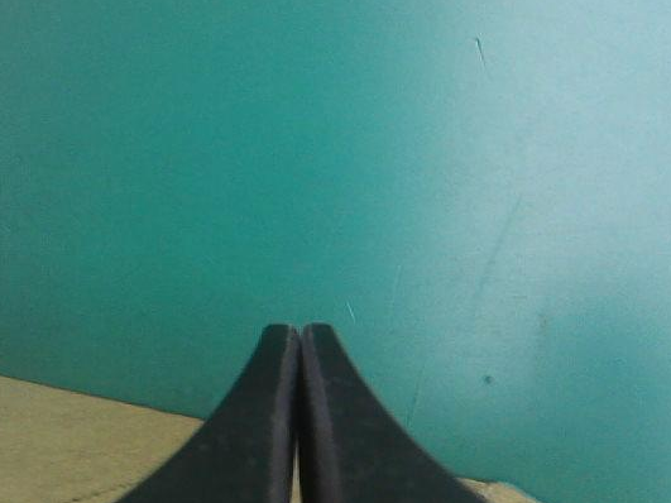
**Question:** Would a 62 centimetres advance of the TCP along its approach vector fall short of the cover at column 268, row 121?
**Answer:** No.

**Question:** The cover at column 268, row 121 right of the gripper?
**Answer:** No.

